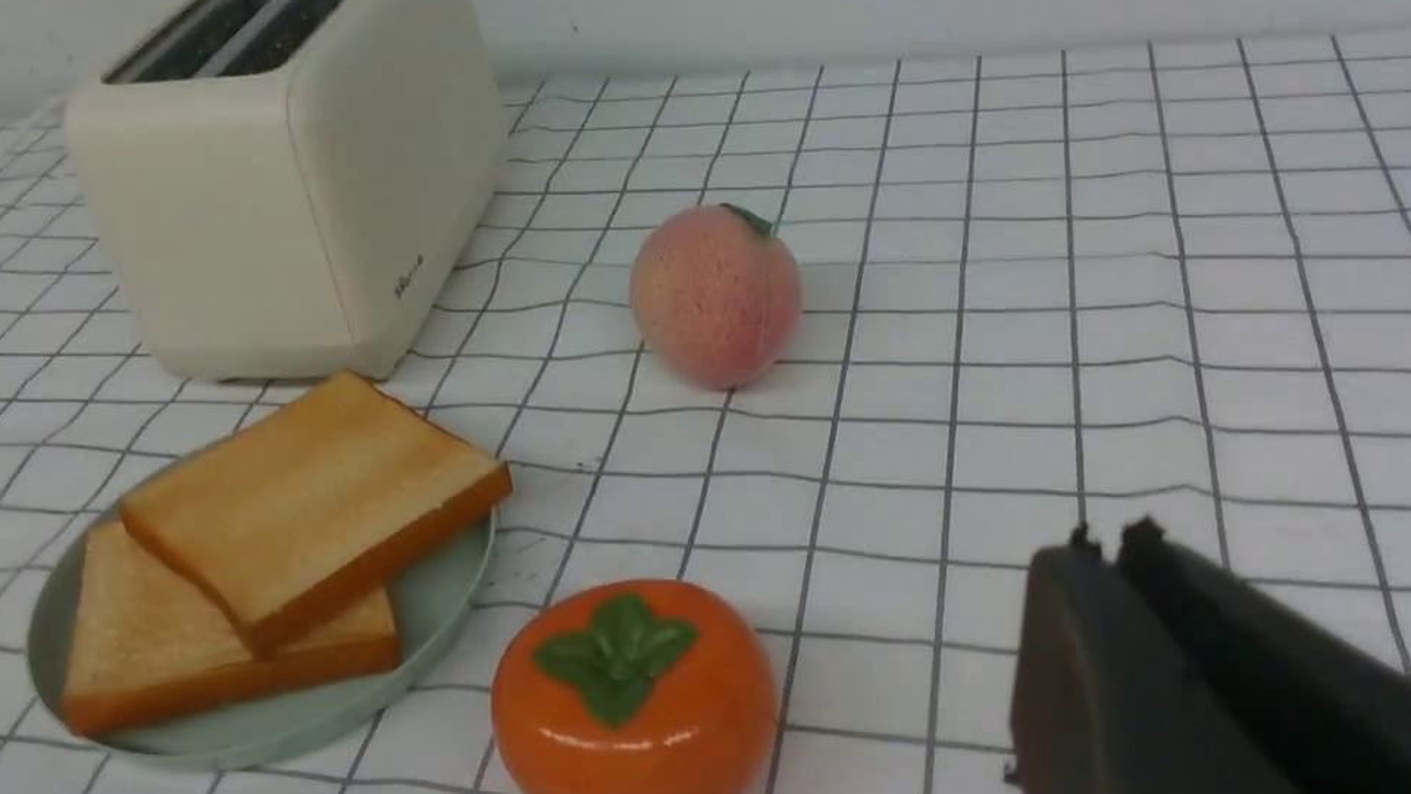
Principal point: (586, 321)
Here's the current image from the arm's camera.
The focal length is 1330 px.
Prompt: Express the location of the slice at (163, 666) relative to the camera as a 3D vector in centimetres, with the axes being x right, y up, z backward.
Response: [-15.0, -12.3, -47.5]

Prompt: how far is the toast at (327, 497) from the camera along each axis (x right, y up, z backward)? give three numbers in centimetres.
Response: [-10.1, -6.9, -52.1]

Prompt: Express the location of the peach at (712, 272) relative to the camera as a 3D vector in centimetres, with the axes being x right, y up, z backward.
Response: [5.2, 2.0, -54.7]

